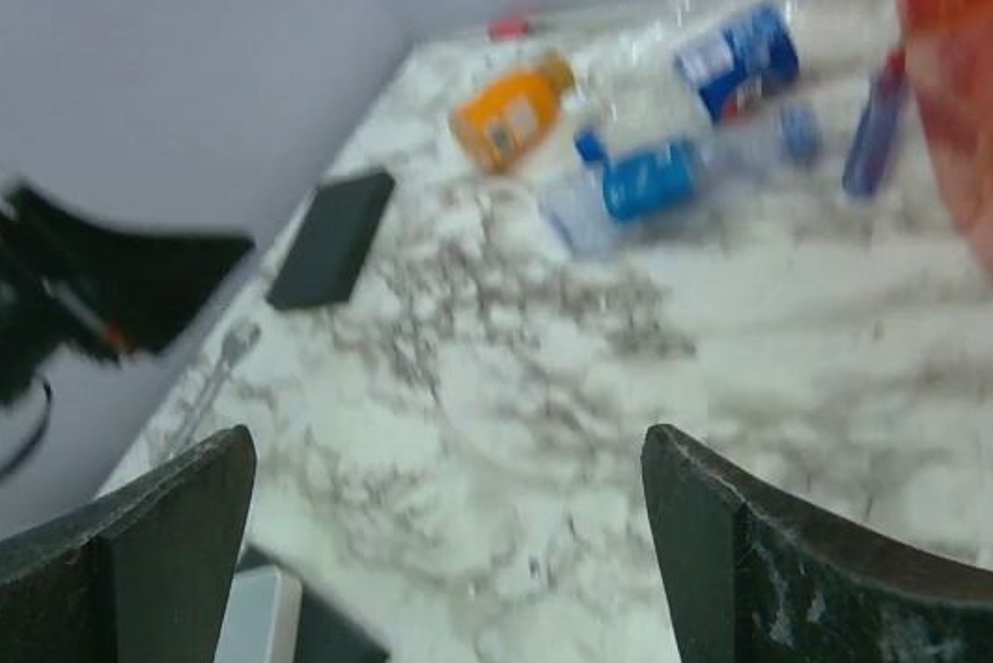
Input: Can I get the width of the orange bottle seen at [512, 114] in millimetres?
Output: 65 mm.
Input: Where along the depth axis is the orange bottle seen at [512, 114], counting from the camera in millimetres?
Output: 652 mm.
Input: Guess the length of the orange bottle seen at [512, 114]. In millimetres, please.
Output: 121 mm.
